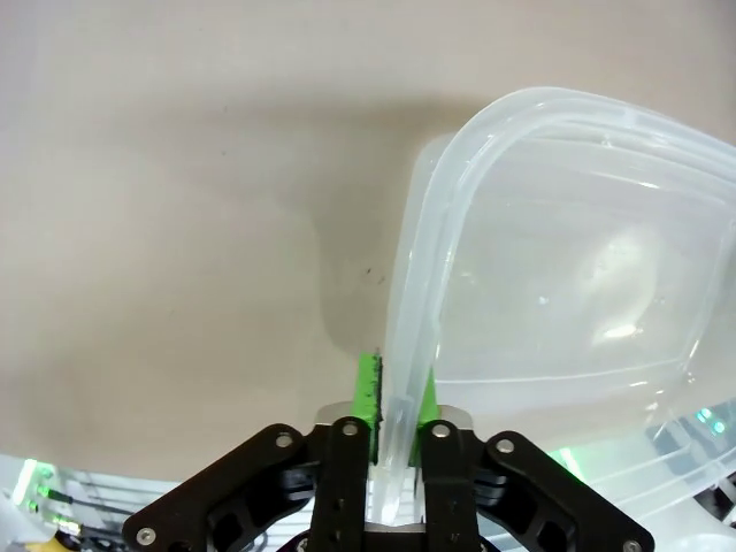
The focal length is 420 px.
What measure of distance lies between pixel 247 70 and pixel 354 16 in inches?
2.05

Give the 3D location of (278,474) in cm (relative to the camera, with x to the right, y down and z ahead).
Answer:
(-2.3, 5.0, 9.9)

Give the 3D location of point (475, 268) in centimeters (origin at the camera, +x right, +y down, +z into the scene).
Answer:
(5.6, -0.7, 21.4)

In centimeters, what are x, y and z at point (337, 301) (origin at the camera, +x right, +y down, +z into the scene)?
(-1.6, 1.0, 21.1)

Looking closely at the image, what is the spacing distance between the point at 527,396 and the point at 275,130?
222mm

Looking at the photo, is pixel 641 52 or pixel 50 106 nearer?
pixel 50 106

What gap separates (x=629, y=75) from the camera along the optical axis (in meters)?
0.182

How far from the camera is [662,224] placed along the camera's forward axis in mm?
222

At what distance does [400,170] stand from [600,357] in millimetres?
194

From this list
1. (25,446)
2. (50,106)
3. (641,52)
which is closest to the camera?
(50,106)

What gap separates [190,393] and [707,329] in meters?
0.399

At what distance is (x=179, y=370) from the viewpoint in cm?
21.3

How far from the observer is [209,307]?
0.659 feet

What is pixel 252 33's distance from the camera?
0.502ft

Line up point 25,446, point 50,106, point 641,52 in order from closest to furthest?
point 50,106, point 641,52, point 25,446

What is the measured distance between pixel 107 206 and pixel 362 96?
0.131 meters

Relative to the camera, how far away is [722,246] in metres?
0.240

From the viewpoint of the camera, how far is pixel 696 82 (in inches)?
7.37

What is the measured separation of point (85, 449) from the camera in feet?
0.744

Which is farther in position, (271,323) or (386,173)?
(271,323)

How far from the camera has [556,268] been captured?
22.2cm

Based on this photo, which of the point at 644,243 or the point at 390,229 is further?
the point at 644,243

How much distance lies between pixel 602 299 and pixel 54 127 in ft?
1.063
